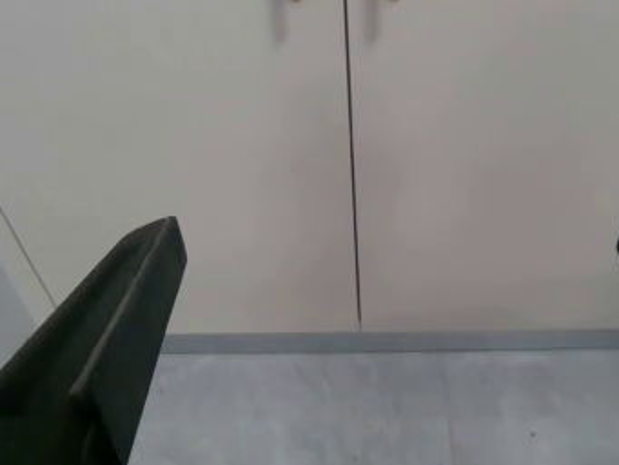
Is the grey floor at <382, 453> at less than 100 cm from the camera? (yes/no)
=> Yes
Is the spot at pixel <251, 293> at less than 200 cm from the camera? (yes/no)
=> Yes
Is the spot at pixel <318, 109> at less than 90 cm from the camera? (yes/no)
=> Yes
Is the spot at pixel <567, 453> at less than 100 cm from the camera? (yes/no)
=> Yes
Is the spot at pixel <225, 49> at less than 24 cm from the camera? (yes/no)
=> No
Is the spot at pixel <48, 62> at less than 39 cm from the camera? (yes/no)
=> No
